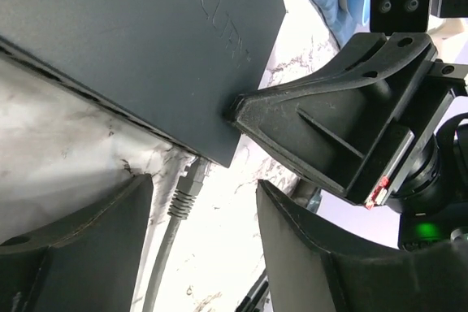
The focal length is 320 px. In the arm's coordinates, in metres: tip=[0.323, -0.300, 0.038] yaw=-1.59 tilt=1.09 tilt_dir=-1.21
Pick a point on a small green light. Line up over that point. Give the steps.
Small green light: pixel (427, 230)
Where the gripper would land: (155, 172)
Gap right in the image ≈ 0.133 m
Gap up in the image ≈ -0.088 m
Image right, in the arm's axes = (cos(yaw), sin(yaw)) = (cos(-1.59), sin(-1.59)) = (-0.019, -1.000)
Image up, in the arm's axes = (-sin(yaw), cos(yaw)) = (1.000, -0.019)
Move = gap right * image right + gap up * image up = 0.133 * (-0.019, -1.000) + (-0.088) * (1.000, -0.019) = (-0.091, -0.131) m
Target = tip + move = (0.323, -0.300) + (-0.091, -0.131) = (0.232, -0.431) m
Distance to move = sqrt((-0.091)^2 + (-0.131)^2) = 0.160 m
Lined up to begin with (within 0.02 m)? 0.160 >= 0.02, so no
